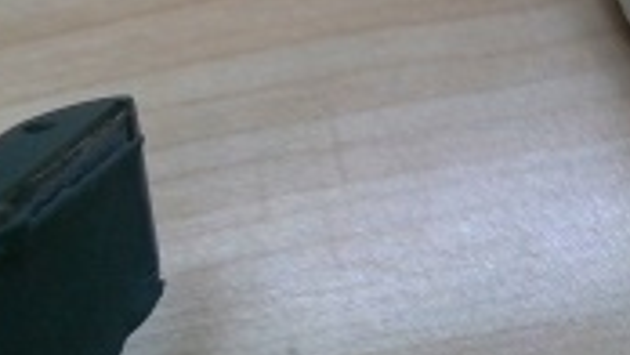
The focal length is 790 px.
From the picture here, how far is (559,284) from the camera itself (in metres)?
0.114

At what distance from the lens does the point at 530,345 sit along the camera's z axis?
4.36 inches

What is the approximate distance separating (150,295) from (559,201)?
2.46 inches

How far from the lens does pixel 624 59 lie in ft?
0.423

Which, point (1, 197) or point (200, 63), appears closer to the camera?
point (1, 197)

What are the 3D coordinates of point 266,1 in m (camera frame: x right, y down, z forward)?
(-0.008, -0.030, 0.139)

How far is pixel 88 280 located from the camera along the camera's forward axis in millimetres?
82

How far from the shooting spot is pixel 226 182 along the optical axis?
0.411 ft

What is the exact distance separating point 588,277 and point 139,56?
0.080 m

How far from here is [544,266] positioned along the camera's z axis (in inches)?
4.54

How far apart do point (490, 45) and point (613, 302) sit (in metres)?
0.048

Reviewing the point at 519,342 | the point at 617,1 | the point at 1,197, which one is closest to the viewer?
the point at 1,197

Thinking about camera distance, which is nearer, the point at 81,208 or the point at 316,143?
the point at 81,208

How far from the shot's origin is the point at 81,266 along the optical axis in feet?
0.264

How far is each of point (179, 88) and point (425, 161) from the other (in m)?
0.041

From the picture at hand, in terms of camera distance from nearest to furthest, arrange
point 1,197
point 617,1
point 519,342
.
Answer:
1. point 1,197
2. point 519,342
3. point 617,1

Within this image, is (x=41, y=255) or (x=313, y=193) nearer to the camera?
(x=41, y=255)

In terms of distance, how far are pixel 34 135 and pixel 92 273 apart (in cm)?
1.5

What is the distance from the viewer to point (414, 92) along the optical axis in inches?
5.09

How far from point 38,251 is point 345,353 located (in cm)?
5.1

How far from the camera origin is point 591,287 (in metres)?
0.113

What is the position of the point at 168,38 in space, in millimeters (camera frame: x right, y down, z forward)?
(-23, -23, 137)

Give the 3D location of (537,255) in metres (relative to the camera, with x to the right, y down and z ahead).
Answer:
(0.034, 0.012, 0.116)
